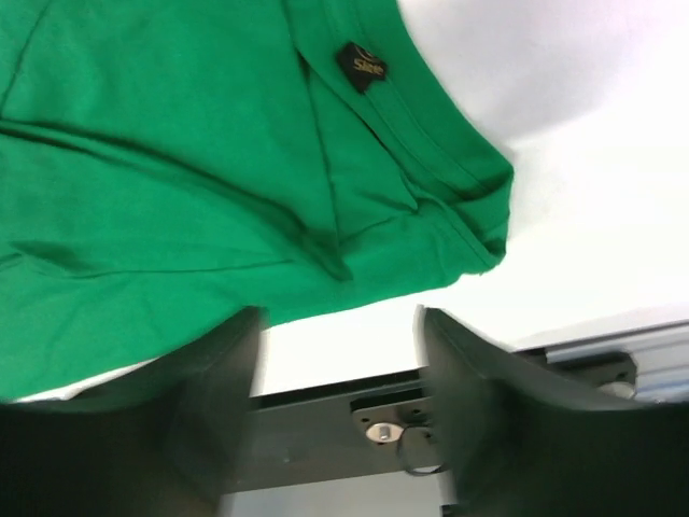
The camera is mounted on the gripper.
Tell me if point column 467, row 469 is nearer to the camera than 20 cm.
Yes
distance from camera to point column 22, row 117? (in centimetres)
17.8 cm
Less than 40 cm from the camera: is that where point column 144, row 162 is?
Yes
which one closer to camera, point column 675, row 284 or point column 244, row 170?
Point column 244, row 170
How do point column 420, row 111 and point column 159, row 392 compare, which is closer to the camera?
Point column 159, row 392
